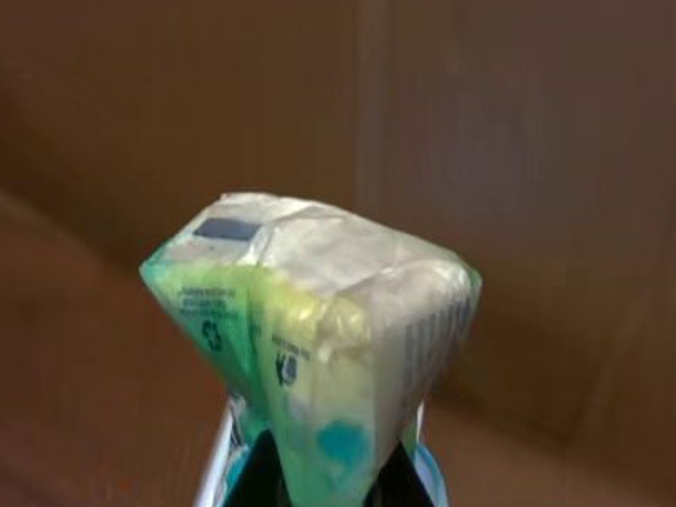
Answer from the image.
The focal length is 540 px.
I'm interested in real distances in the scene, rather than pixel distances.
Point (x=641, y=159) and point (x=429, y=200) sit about 9.5 cm from each other.
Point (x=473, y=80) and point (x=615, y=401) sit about 17.9 cm from each other.
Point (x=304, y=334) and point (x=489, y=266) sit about 20.8 cm from each other.
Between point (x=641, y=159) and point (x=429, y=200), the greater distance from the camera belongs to point (x=429, y=200).
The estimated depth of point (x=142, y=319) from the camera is 40.4 cm.
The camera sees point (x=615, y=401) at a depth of 27.3 cm.
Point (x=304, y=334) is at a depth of 7.7 cm.
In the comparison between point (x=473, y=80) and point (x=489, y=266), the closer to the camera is point (x=473, y=80).
